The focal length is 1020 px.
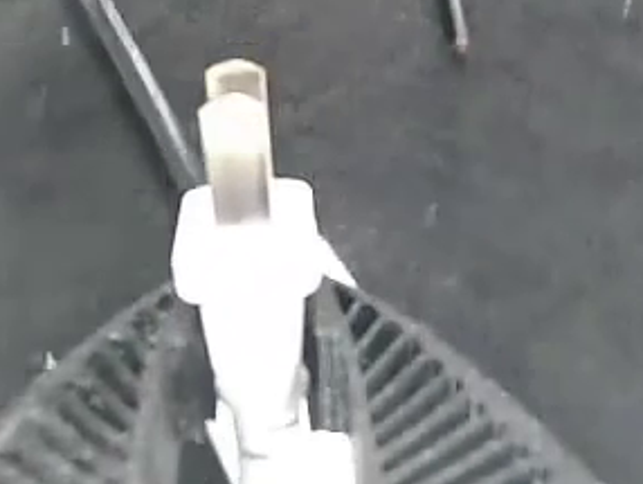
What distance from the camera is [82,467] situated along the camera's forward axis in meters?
0.096

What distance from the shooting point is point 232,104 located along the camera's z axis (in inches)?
4.30

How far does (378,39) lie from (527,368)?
0.214ft

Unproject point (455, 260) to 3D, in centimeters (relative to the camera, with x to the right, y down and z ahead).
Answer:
(2.3, 0.3, 17.8)

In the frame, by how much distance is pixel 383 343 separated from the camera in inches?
4.73

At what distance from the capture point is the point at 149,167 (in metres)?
0.178

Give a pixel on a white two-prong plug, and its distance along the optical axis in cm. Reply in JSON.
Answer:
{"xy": [241, 248], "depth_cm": 11.9}

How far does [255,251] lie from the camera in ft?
0.389

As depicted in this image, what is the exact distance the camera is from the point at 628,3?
0.640ft

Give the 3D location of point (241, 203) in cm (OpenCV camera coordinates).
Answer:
(-0.9, -0.4, 11.7)

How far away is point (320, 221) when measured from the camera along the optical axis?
178 mm

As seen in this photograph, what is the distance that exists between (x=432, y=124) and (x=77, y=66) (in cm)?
6.5

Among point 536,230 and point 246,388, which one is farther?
point 536,230

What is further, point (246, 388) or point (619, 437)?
point (619, 437)

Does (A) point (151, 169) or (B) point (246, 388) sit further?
(A) point (151, 169)

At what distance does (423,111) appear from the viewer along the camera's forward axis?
0.608 ft

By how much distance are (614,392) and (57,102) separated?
10.9 cm

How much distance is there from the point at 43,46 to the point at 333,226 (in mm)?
61
